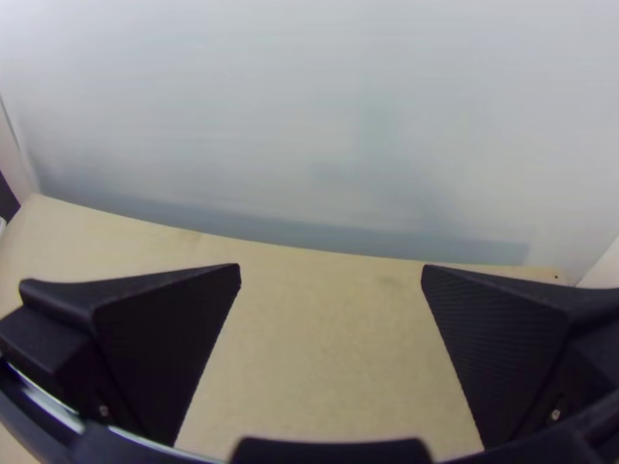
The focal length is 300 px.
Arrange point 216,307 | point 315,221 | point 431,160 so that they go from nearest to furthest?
point 216,307
point 431,160
point 315,221

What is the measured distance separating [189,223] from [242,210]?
159mm

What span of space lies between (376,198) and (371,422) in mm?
350

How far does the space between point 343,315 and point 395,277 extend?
9.1cm

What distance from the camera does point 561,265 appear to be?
0.532 metres

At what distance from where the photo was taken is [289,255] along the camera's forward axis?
16.46 inches

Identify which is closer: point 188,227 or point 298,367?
point 298,367

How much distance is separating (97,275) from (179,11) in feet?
1.376

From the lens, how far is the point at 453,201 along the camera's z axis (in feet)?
1.511

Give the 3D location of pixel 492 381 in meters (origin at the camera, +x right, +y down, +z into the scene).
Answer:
(0.047, 0.042, 0.060)

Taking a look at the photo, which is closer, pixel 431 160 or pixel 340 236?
pixel 431 160

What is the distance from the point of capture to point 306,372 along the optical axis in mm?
308

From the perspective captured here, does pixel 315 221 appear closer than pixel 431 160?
No

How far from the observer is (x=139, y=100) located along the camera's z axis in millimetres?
423

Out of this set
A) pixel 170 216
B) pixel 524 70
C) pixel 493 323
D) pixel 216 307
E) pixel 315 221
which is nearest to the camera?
pixel 493 323

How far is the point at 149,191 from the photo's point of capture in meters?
0.589

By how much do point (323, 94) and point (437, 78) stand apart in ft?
0.511

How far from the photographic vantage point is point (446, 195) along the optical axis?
0.455m

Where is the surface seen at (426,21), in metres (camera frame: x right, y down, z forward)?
(0.137, -0.248, 0.263)

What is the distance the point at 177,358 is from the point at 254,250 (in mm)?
358

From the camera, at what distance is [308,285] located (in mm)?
385

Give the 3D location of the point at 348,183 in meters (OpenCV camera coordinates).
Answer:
(0.064, -0.079, 0.477)

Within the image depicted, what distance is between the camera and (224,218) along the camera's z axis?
0.601m
